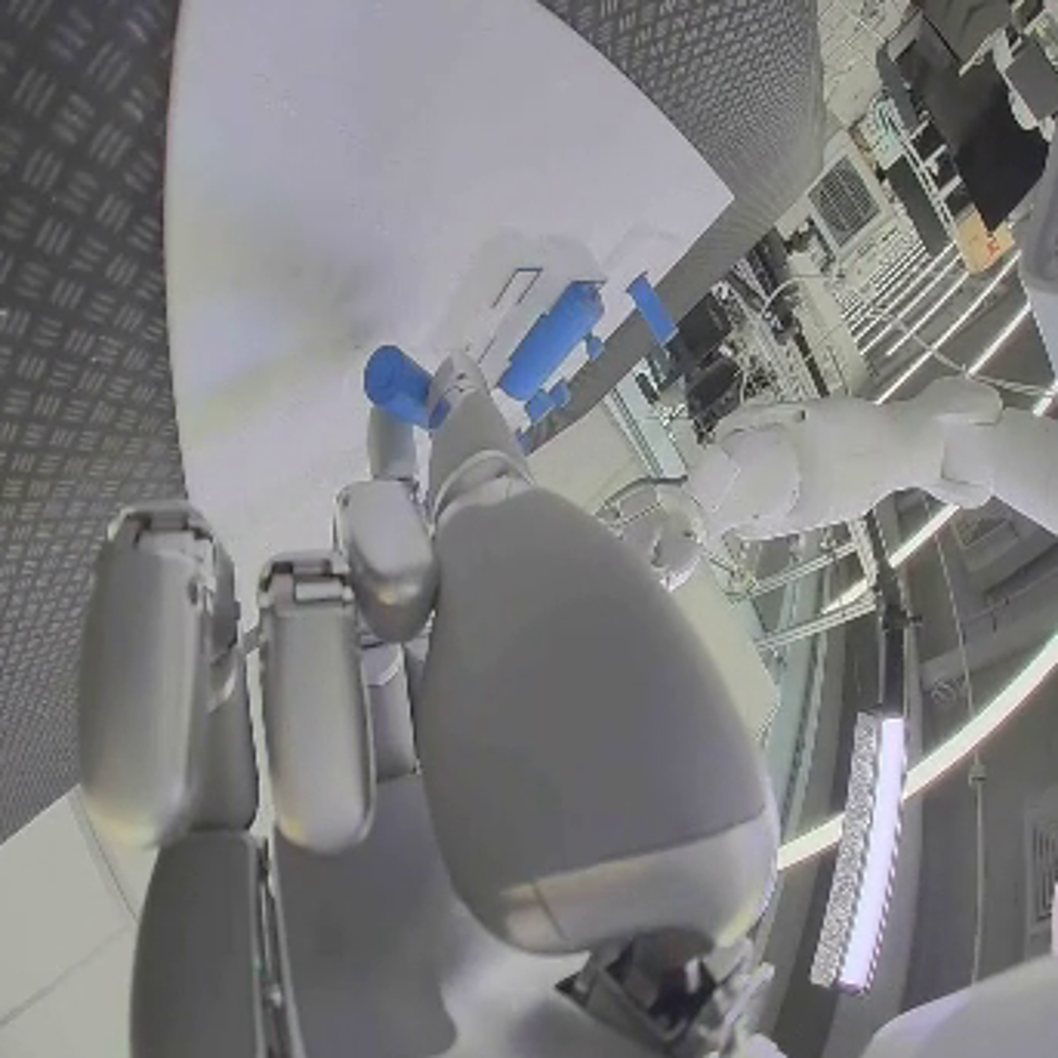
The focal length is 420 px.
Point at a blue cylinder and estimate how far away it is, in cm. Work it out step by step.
Pixel: (575, 316)
Endpoints: (506, 392), (597, 287)
Apparent span = sqrt((597 - 506)^2 + (392 - 287)^2) = 139 px
Actual span: about 6.2 cm
Depth = focal length * actual span / apparent span = 420 * 6.2 / 139 = 18.7 cm
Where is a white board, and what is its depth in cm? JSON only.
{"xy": [374, 131], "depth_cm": 7.8}
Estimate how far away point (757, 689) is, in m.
1.213
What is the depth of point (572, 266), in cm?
16.6
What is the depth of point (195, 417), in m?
0.110
